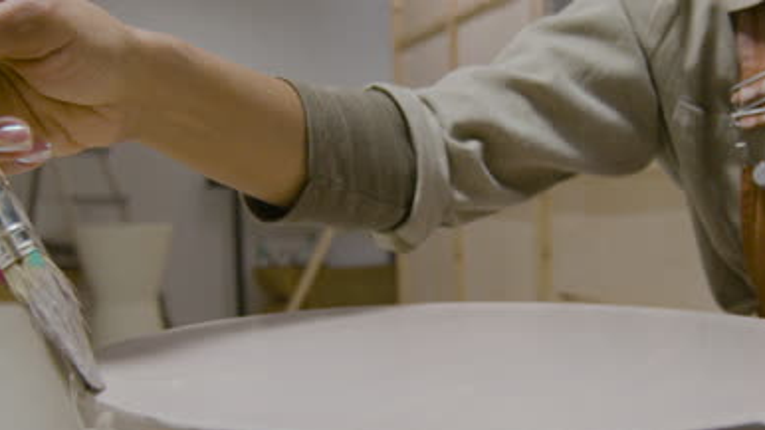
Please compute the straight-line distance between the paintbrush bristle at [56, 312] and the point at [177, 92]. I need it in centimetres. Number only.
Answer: 19.4
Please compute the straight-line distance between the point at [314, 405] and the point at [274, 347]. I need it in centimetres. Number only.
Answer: 3.7
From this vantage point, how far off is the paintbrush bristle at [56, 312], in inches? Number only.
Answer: 17.2
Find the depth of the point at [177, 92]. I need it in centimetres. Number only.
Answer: 59.4
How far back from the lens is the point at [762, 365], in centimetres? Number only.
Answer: 53.2
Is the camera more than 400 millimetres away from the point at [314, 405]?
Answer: Yes.
